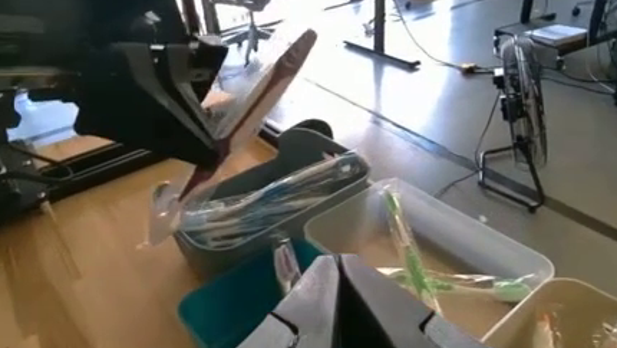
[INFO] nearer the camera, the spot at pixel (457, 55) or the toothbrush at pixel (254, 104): toothbrush at pixel (254, 104)
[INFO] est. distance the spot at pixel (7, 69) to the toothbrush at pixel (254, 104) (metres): 0.12
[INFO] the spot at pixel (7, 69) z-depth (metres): 0.21
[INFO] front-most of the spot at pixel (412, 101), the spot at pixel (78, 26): spot at pixel (78, 26)
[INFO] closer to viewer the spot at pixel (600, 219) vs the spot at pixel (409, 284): spot at pixel (409, 284)
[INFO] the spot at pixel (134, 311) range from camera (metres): 0.44
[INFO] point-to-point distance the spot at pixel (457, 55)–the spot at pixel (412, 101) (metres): 0.78
